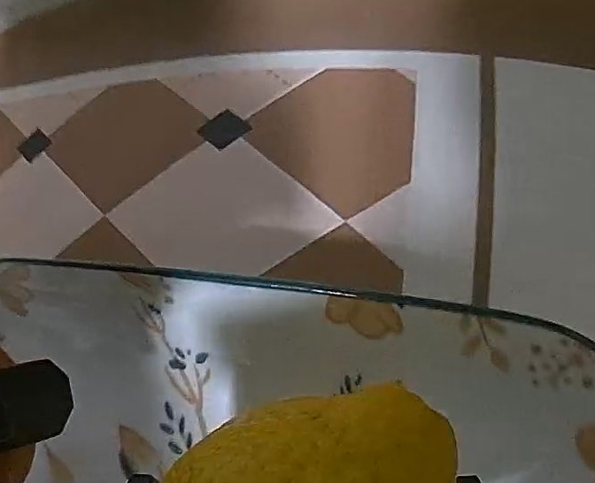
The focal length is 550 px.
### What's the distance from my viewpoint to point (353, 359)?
139 millimeters

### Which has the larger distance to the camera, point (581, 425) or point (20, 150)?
Point (20, 150)

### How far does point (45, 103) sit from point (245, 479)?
186 millimeters

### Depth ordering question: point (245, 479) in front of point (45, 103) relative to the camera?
Yes

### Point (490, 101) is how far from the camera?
161 millimeters

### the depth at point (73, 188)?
193 millimeters

